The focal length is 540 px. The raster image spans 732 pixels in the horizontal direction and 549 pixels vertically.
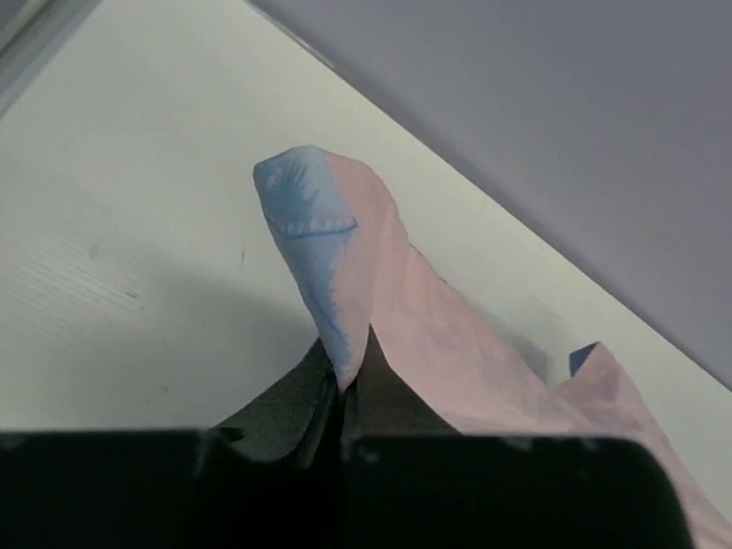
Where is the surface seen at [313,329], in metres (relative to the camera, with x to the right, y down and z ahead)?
(-0.044, 0.046, 0.452)

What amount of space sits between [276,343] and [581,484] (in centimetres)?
41.7

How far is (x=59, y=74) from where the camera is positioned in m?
0.389

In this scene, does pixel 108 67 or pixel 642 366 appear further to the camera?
pixel 642 366

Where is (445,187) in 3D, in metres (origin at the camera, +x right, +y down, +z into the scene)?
(0.079, -0.085, 0.526)

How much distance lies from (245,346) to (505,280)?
0.272m

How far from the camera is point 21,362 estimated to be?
14.15 inches

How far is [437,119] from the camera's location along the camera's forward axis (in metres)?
0.490

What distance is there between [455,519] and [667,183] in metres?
0.460

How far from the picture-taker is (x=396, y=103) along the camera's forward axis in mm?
493

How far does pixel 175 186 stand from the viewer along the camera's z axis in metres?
0.415

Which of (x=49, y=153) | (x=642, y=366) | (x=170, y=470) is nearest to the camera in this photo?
(x=170, y=470)

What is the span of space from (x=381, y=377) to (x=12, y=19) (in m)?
0.444

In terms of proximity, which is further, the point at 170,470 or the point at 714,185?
the point at 714,185

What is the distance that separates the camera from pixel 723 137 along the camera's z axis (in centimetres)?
35.1

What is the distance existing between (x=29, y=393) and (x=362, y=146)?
325 millimetres

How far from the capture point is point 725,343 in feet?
1.955

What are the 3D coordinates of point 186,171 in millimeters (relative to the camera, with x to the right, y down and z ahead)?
(-141, -81, 420)

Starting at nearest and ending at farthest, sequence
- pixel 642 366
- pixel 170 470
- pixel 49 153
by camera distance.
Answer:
pixel 170 470 → pixel 49 153 → pixel 642 366

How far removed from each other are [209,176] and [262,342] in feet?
0.454

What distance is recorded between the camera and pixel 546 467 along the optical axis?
32 millimetres

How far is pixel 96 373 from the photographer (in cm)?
37.8
